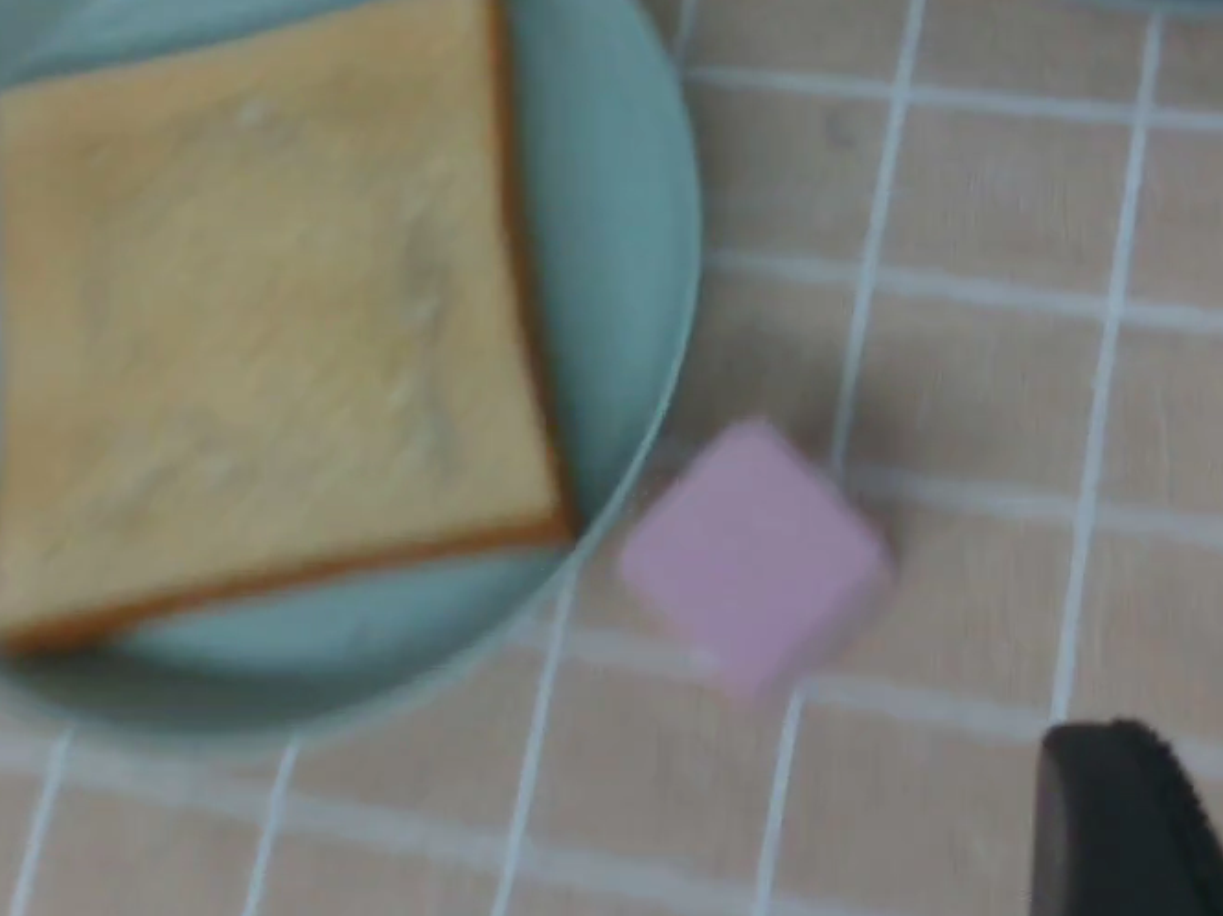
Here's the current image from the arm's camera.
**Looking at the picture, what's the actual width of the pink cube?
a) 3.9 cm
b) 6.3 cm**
a) 3.9 cm

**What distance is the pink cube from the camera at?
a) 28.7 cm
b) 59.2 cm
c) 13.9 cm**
a) 28.7 cm

